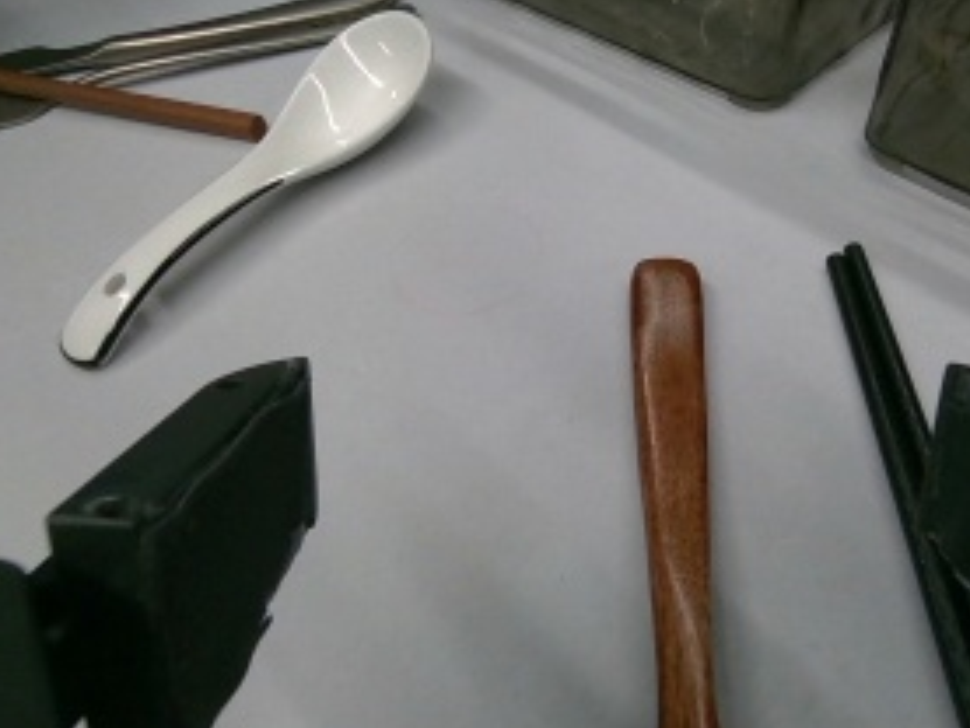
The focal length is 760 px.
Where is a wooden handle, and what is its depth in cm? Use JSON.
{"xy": [663, 281], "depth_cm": 16.9}
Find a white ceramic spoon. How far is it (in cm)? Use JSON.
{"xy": [358, 85], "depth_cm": 22.2}
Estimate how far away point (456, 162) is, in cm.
21.7
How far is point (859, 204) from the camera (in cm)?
18.7
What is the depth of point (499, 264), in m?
0.188
